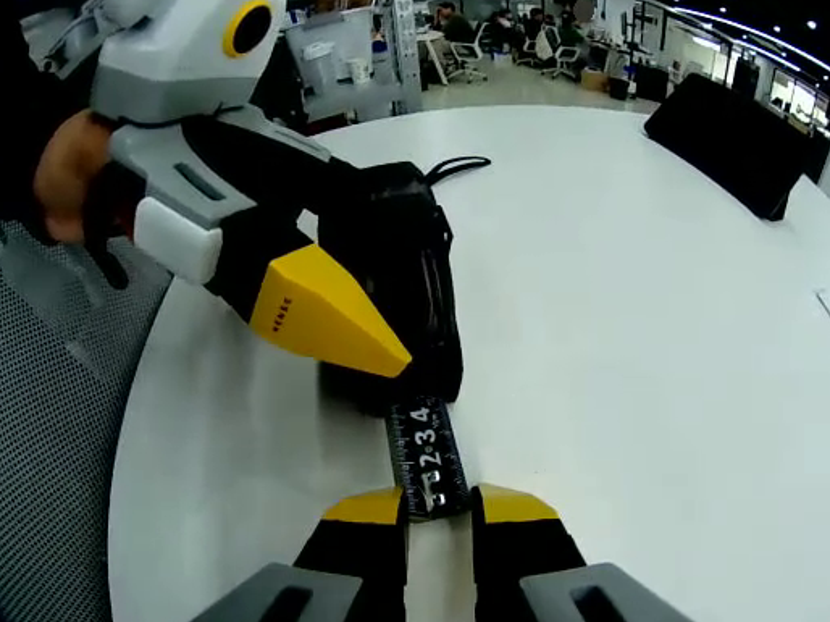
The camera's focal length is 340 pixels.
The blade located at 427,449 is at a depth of 121 mm.
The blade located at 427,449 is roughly 25 mm across.
